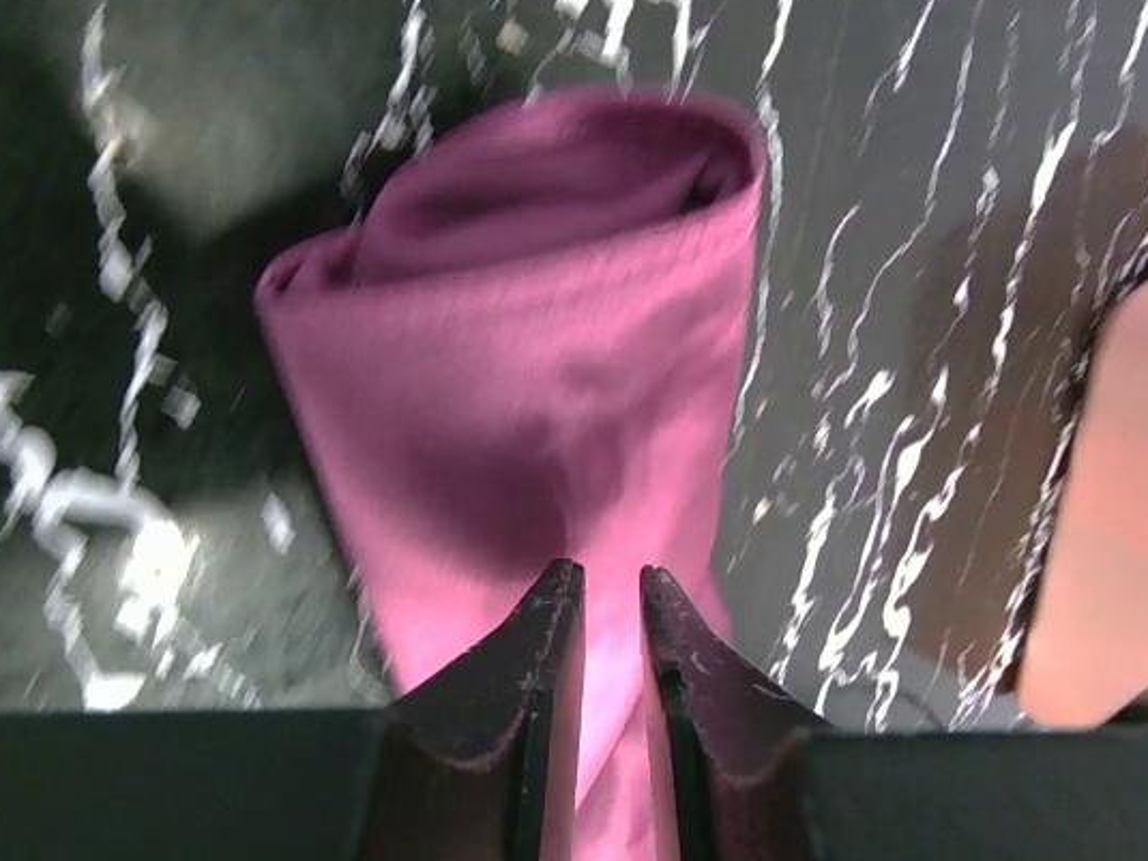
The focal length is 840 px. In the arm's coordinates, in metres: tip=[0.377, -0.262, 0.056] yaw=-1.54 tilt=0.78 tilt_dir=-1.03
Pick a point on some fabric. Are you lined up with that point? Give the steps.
Fabric: pixel (507, 357)
Where the gripper would land, going straight down: (579, 555)
Error right in the image ≈ -0.013 m
Error up in the image ≈ 0.043 m
Image right, in the arm's axes = (cos(yaw), sin(yaw)) = (cos(-1.54), sin(-1.54)) = (0.031, -1.000)
Image up, in the arm's axes = (-sin(yaw), cos(yaw)) = (1.000, 0.031)
Move = error right × image right + error up × image up = -0.013 × (0.031, -1.000) + 0.043 × (1.000, 0.031) = (0.043, 0.014) m
Target = tip + move = (0.377, -0.262) + (0.043, 0.014) = (0.420, -0.248) m
Length of the move = √(0.043² + 0.014²) = 0.045 m
Lined up (within 0.02 m)? 0.045 ≥ 0.02, so no
